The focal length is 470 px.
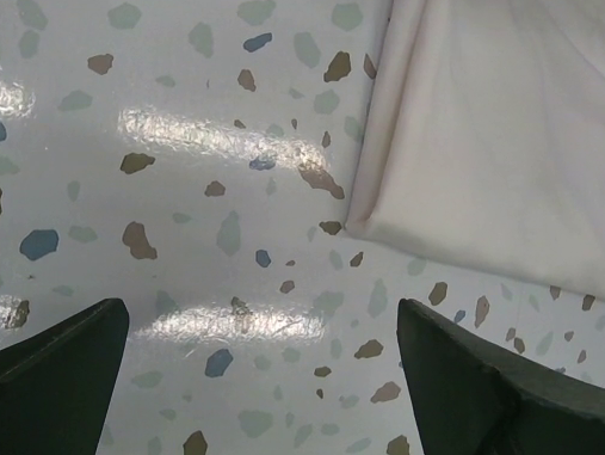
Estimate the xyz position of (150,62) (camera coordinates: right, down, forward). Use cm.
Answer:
(-6.8, -7.4, 20.6)

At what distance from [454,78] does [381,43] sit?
0.144 feet

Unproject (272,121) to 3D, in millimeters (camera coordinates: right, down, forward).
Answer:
(-15, -53, 233)

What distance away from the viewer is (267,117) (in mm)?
232

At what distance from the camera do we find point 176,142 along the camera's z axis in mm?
214

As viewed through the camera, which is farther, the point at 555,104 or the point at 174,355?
the point at 555,104

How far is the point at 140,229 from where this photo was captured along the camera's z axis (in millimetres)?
210

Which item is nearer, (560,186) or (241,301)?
(241,301)

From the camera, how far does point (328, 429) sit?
26.1 centimetres

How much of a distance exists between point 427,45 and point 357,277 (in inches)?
5.00

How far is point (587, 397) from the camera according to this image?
7.4cm

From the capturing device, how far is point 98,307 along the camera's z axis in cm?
13.2

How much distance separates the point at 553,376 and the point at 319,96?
0.188m

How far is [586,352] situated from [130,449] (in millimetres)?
328

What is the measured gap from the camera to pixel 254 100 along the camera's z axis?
0.750 ft

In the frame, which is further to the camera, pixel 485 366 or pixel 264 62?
pixel 264 62

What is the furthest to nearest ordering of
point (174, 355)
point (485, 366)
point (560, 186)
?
point (560, 186) > point (174, 355) > point (485, 366)

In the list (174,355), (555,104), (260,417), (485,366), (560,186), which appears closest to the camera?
(485,366)

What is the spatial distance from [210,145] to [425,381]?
5.84 inches

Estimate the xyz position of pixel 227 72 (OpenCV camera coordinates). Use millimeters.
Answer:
(-36, -74, 222)

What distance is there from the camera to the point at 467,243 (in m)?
0.266

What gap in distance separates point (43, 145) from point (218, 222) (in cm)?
8.3

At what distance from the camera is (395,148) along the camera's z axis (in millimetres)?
243
